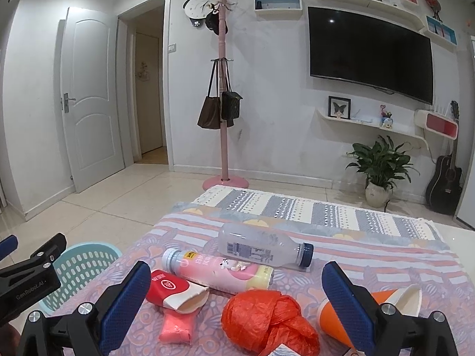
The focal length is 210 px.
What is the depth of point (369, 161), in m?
1.263
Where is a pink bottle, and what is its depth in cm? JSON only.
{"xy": [218, 271], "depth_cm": 27.9}
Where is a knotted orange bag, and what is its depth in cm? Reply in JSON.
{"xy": [266, 319], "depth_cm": 20.0}
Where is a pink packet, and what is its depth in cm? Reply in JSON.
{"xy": [175, 329], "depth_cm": 21.0}
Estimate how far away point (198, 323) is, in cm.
24.8
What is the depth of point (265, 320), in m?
0.199
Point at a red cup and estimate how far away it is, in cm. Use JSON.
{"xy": [170, 289], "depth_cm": 23.8}
